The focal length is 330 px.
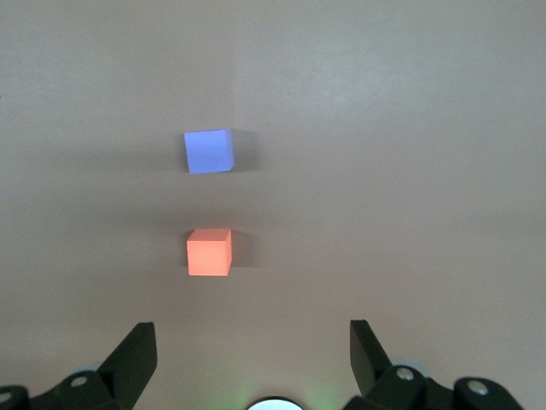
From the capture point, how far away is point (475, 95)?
512 mm

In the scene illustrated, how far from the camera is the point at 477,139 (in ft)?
1.746

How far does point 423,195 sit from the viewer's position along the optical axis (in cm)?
55.8

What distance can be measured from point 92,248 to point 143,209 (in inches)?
4.91

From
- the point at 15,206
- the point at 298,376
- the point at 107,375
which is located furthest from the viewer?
the point at 298,376

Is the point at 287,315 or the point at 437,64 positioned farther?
the point at 287,315

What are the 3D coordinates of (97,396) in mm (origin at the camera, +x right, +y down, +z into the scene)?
(-52, 55, 95)

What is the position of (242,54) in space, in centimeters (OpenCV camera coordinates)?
(-4.9, -22.9, 49.5)

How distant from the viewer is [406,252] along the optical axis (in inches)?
23.17

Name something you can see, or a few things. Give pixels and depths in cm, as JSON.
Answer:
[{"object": "orange block", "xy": [209, 252], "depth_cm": 52.2}, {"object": "purple block", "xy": [209, 152], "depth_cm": 47.9}]

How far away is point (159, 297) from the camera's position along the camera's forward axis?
2.015 feet

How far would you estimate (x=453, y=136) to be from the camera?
1.740ft

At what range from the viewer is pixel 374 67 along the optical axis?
0.501 metres

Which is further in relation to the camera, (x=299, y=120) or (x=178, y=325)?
(x=178, y=325)

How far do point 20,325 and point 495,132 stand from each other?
3.022 feet

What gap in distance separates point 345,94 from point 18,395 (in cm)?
51.0

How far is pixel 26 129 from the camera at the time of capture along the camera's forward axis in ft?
1.725

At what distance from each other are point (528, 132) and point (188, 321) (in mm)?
675
